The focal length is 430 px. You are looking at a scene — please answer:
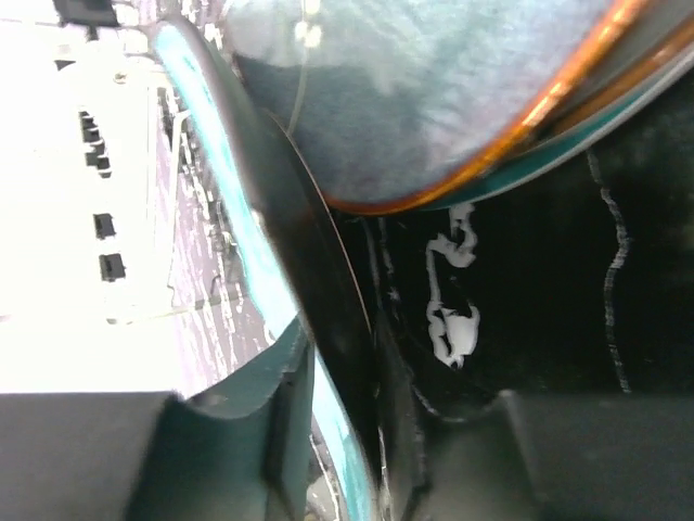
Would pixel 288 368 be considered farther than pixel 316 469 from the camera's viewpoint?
No

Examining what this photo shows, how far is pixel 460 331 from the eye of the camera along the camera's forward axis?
14.4cm

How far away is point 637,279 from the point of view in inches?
3.74

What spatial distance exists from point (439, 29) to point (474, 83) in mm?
17

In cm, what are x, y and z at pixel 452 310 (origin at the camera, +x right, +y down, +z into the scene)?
(3.5, 1.6, 14.5)

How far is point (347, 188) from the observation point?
0.403 feet

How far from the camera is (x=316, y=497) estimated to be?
276mm

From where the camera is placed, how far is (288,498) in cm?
7.5

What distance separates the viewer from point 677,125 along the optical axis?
8.4cm

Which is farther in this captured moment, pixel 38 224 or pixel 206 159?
pixel 38 224

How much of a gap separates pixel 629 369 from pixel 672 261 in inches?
1.11

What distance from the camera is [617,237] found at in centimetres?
9.7

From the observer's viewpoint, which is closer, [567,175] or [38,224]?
[567,175]

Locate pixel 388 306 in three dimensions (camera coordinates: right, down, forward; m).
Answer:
(0.015, 0.017, 0.174)

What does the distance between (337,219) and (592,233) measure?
11.3cm

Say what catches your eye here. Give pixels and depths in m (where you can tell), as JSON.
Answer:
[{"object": "pale blue-green plate", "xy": [433, 87], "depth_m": 0.097}, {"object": "dark teal plate", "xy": [233, 217]}]

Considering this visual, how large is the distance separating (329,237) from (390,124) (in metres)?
0.04

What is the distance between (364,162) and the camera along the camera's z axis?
11.7 centimetres
